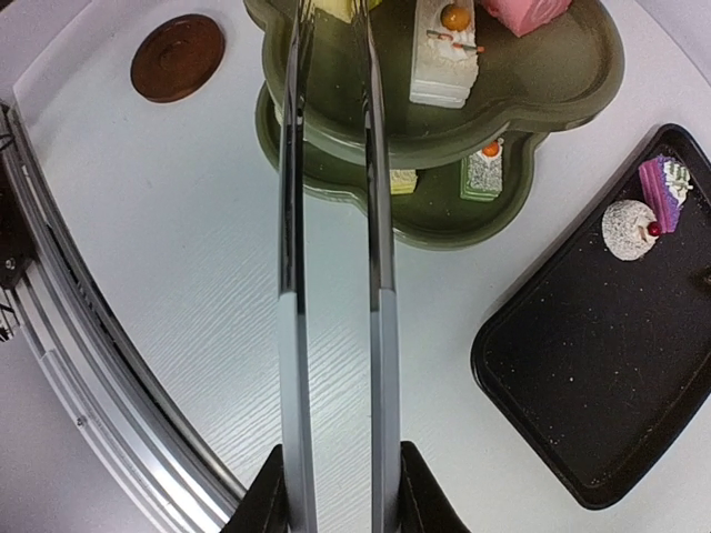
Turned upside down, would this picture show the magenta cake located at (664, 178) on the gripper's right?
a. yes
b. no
b.
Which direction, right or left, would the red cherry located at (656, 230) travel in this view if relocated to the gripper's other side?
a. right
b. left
b.
